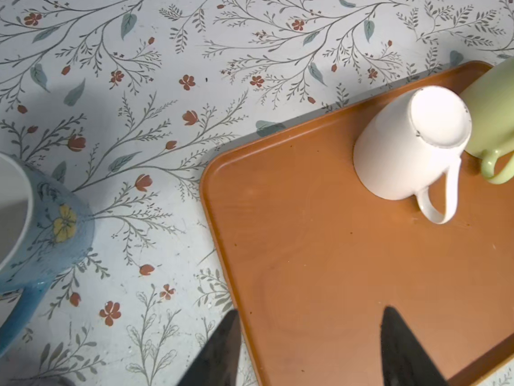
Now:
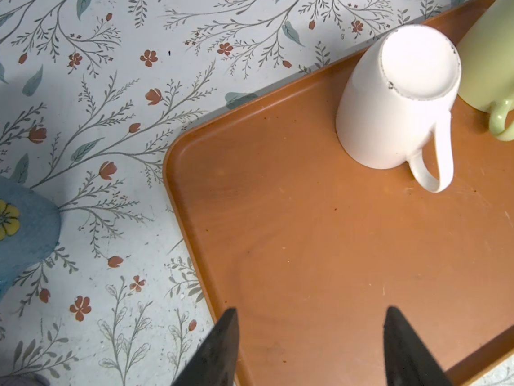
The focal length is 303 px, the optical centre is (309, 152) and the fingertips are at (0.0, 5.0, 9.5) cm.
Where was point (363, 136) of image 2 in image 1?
[380, 171]
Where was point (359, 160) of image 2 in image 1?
[372, 191]
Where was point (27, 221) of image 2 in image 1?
[78, 225]
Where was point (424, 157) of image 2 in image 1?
[430, 193]
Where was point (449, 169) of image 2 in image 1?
[453, 206]
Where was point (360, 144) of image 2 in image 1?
[376, 177]
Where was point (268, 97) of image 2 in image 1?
[296, 128]
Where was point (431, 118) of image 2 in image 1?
[445, 162]
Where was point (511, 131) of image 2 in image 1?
[500, 177]
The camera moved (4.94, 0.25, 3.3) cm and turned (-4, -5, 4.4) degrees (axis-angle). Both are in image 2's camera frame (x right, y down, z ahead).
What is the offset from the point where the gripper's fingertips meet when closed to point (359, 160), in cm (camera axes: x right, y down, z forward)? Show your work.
Match in image 1: (372, 191)
Lens distortion: small
Without the rotation = (372, 191) rotated by (4, 5, -4.4) degrees = (402, 164)
Shift in x = 402 - 359 = 43 px
Pixels from centre = 402 - 309 = 93 px
Depth = (focal length * move right - pixels from centre * move ahead) / shift = (303 * 4.94 - 93 * 3.3) / 43 = (1496.82 - 306.9) / 43 = 1189.92 / 43 = 27.7 cm
Right of the camera = (x - centre x) * depth / focal length = (359 - 309) * 27.7 / 303 = 4.6 cm
Down from the camera = (y - centre y) * depth / focal length = (160 - 152) * 27.7 / 303 = 0.7 cm
From the fingertips = (right, down, depth) - fingertips = (4.6, 0.7, 27.7) - (0.0, 5.0, 9.5) = (4.6, -4.3, 18.2) cm
Between the fingers? no
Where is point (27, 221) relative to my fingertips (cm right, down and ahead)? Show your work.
Match in image 1: (78, 225)
Lens distortion: small
Without the rotation = (78, 225) rotated by (4, 5, -4.4) degrees = (125, 215)
Shift in x = 125 - 27 = 98 px
Pixels from centre = 125 - 309 = -184 px
Depth = (focal length * move right - pixels from centre * move ahead) / shift = (303 * 4.94 - (-184) * 3.3) / 98 = (1496.82 - (-607.2)) / 98 = 2104.02 / 98 = 21.5 cm
Right of the camera: about -20.1 cm
Down from the camera: about 4.6 cm
From the fingertips = (right, down, depth) - fingertips = (-20.1, 4.6, 21.5) - (0.0, 5.0, 9.5) = (-20.1, -0.4, 12.0) cm
Between the fingers? no
